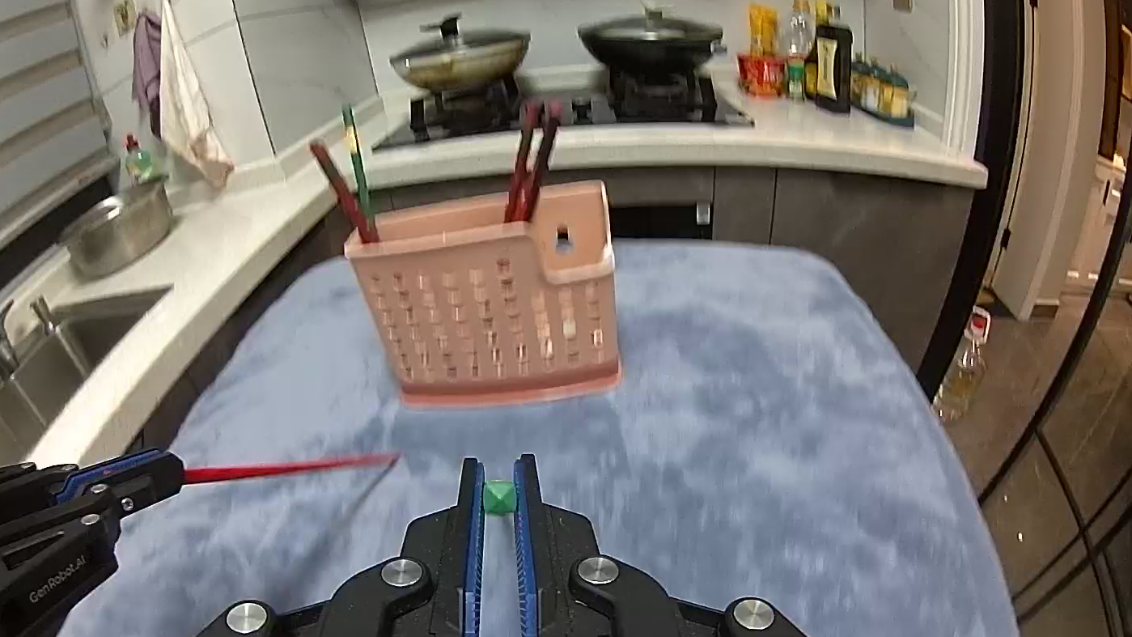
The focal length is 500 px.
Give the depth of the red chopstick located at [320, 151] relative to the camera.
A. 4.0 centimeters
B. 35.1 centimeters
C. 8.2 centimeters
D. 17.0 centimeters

B

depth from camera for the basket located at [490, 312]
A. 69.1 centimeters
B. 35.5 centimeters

B

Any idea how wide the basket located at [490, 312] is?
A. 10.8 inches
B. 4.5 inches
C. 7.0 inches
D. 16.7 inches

C

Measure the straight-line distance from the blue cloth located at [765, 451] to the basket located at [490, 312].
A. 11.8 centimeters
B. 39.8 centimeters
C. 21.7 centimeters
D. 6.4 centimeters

C

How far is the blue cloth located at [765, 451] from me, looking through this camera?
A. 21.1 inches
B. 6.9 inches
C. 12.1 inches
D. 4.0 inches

C

